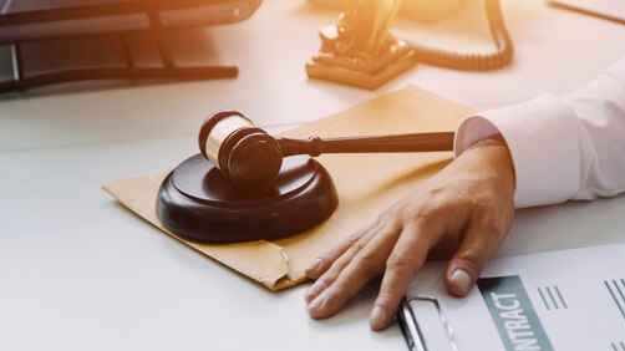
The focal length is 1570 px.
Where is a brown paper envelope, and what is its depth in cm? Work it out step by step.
Position in the image: (347, 174)
Edge pixels: (193, 247), (469, 112)
Apparent size = sqrt((469 - 193)^2 + (247 - 112)^2) = 307 px
Real size: about 27.7 cm
Distance from the camera = focal length * real size / apparent size = 1570 * 27.7 / 307 = 141.7 cm
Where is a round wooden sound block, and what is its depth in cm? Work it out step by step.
Position in the image: (244, 207)
Edge pixels: (157, 205), (338, 198)
Apparent size = sqrt((338 - 157)^2 + (205 - 198)^2) = 181 px
Real size: about 15.4 cm
Distance from the camera = focal length * real size / apparent size = 1570 * 15.4 / 181 = 133.6 cm
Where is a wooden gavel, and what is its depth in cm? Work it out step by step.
Position in the image: (268, 149)
Edge pixels: (201, 149), (452, 145)
Apparent size = sqrt((452 - 201)^2 + (149 - 145)^2) = 251 px
Real size: about 21.5 cm
Distance from the camera = focal length * real size / apparent size = 1570 * 21.5 / 251 = 134.5 cm
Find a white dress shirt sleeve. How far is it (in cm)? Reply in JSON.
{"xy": [606, 123], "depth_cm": 141.9}
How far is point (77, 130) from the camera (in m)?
1.551
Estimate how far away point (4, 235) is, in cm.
134.7
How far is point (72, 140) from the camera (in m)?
1.528
